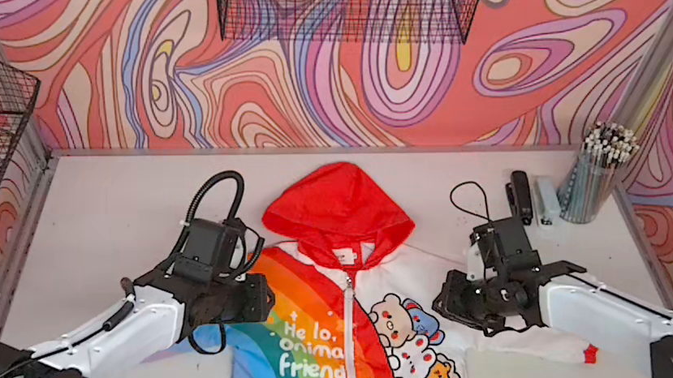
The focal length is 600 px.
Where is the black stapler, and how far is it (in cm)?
(520, 199), 110.1 cm
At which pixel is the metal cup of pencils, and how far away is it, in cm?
(585, 187), 104.6 cm
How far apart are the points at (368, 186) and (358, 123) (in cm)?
16.0
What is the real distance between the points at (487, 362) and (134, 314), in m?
0.586
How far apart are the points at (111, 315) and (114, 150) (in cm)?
75.0
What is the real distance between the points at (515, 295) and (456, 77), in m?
0.568
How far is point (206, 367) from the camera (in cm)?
92.3
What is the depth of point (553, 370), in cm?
90.9
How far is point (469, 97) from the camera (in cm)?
116.7
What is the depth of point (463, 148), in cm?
126.0
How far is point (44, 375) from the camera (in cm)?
48.3
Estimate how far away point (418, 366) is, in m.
0.914
